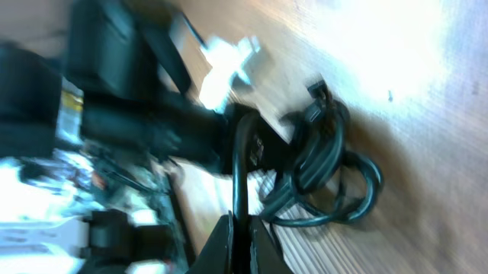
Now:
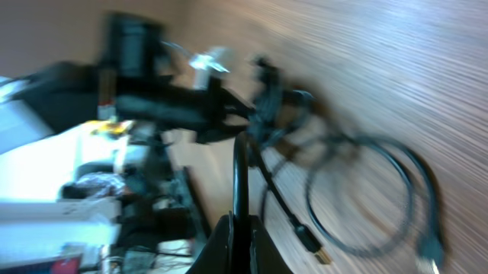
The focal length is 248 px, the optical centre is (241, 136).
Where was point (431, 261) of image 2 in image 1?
out of view
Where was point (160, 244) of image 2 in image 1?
[134, 272]
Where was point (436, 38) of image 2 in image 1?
out of view
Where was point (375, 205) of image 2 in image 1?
out of view
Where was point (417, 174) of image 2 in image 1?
out of view
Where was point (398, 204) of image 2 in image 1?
out of view
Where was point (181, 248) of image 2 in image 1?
out of view
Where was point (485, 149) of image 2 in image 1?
out of view
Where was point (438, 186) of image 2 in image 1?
out of view
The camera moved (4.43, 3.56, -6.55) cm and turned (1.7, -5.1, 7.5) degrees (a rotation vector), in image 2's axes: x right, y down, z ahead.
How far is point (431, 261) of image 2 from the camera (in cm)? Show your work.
Match in image 1: out of view, so can't triangulate
Depth ~ 18.2 cm
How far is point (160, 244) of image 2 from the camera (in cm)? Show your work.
Match in image 1: (134, 272)
Lens distortion: small
Without the rotation = (134, 272) rotated by (-1.7, 5.1, -7.5) degrees = (176, 289)
Shift in y = 289 - 244 = 45 px
Pixels from centre = 289 - 136 = 153 px
Depth = (focal length * move down - pixels from centre * move ahead) / shift = (248 * 3.56 - 153 * (-6.55)) / 45 = (882.88 - (-1002.15)) / 45 = 1885.03 / 45 = 41.9 cm
